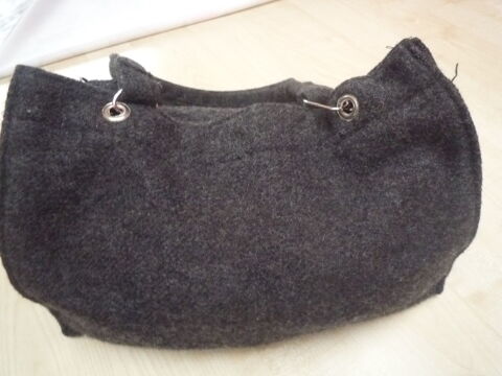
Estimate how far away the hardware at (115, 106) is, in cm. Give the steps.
Opposite edges: (122, 90), (102, 114)
True span ~ 2.5 cm
Span in pixels = sqrt((122 - 102)**2 + (114 - 90)**2) = 31 px
Focal length ~ 360 px
Depth = focal length * true span / span in pixels = 360 * 2.5 / 31 = 29.0 cm
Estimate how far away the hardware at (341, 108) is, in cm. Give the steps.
Opposite edges: (304, 98), (354, 118)
True span ~ 4.4 cm
Span in pixels = sqrt((354 - 304)**2 + (118 - 98)**2) = 54 px
Depth = focal length * true span / span in pixels = 360 * 4.4 / 54 = 29.3 cm
